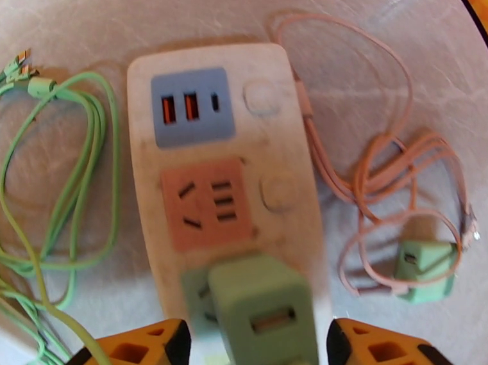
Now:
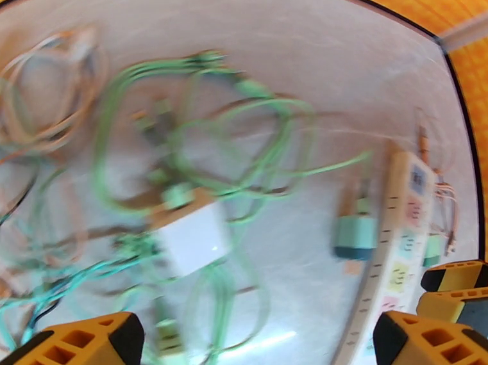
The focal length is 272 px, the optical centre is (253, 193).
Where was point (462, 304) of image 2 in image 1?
moved
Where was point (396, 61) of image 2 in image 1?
out of view
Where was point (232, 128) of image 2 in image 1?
[27, 164]
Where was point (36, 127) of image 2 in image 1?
out of view
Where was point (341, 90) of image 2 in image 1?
[232, 27]
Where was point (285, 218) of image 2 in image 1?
[119, 300]
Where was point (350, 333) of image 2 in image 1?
out of view
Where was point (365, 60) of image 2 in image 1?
out of view
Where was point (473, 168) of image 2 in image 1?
out of view
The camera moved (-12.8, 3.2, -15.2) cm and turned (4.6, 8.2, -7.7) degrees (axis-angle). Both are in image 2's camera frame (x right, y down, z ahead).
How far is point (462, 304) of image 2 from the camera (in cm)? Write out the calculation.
In image 1: it moved, so can't triangulate
Depth by eye ≈ 10.9 cm
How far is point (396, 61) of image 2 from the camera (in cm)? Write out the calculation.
In image 1: out of view, so can't triangulate
Depth by eye ≈ 35.6 cm
